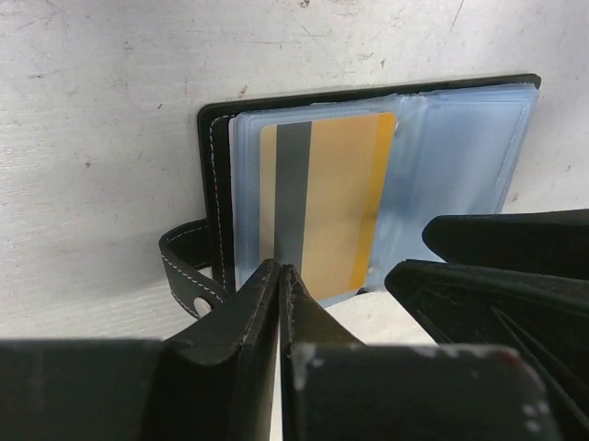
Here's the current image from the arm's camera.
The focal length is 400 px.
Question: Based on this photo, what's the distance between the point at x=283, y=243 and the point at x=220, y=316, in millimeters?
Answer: 67 millimeters.

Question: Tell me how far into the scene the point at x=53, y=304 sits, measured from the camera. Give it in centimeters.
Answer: 14 centimeters.

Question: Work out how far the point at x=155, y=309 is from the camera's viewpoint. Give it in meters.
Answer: 0.16 meters.

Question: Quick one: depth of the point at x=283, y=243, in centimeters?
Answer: 16 centimeters.

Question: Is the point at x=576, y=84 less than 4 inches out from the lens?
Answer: No.

